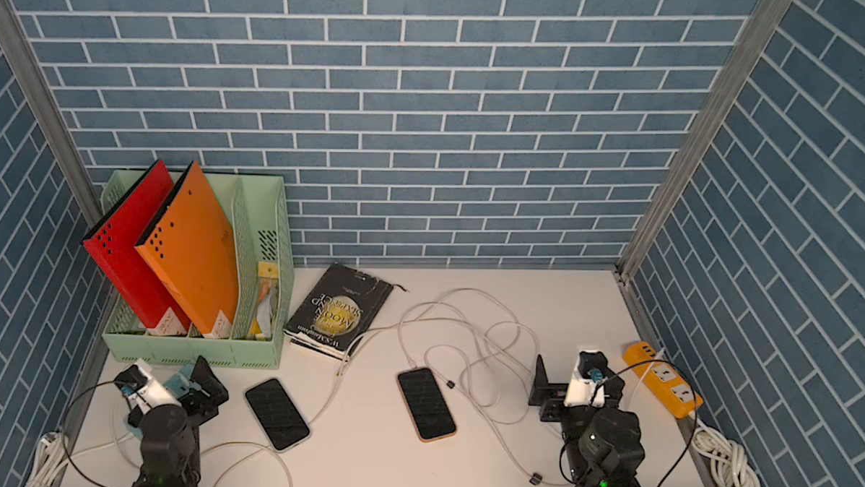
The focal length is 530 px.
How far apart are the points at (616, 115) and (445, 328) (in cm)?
51.4
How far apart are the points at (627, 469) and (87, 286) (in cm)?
105.5
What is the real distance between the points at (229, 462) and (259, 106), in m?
0.637
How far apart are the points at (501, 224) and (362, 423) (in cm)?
54.4
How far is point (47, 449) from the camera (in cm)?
94.7
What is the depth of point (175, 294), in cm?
91.5
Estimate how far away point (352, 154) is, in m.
1.041
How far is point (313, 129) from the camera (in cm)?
100.3
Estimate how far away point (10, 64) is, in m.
0.876
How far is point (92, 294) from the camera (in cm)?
115.6
